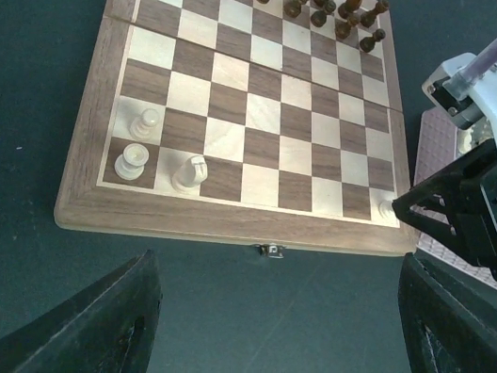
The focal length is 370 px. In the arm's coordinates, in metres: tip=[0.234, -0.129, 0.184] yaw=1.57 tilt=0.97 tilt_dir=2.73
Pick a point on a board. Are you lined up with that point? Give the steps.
Board: at (289, 111)
Where the gripper would land if lowered vertically: (145, 295)
Offset right in the image ≈ 0.090 m
Offset up in the image ≈ 0.145 m
Image right, in the arm's axes = (cos(yaw), sin(yaw)) = (cos(1.57), sin(1.57)) = (0.001, 1.000)
Image up, in the arm's axes = (-sin(yaw), cos(yaw)) = (-1.000, 0.001)
Move = offset right * image right + offset up * image up = 0.090 * (0.001, 1.000) + 0.145 * (-1.000, 0.001) = (-0.145, 0.090) m
Goal = tip + move = (0.234, -0.129) + (-0.145, 0.090) = (0.089, -0.039) m
Distance to move = sqrt((-0.145)^2 + 0.090^2) = 0.171 m
Lined up (within 0.02 m)? 0.171 >= 0.02, so no
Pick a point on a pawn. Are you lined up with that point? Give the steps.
Pawn: at (293, 8)
Where the gripper would land if lowered vertically: (145, 295)
Offset right in the image ≈ 0.087 m
Offset up in the image ≈ 0.249 m
Image right, in the arm's axes = (cos(yaw), sin(yaw)) = (cos(1.57), sin(1.57)) = (0.001, 1.000)
Image up, in the arm's axes = (-sin(yaw), cos(yaw)) = (-1.000, 0.001)
Move = offset right * image right + offset up * image up = 0.087 * (0.001, 1.000) + 0.249 * (-1.000, 0.001) = (-0.249, 0.087) m
Goal = tip + move = (0.234, -0.129) + (-0.249, 0.087) = (-0.015, -0.042) m
Distance to move = sqrt((-0.249)^2 + 0.087^2) = 0.264 m
Lined up (within 0.02 m)? 0.264 >= 0.02, so no
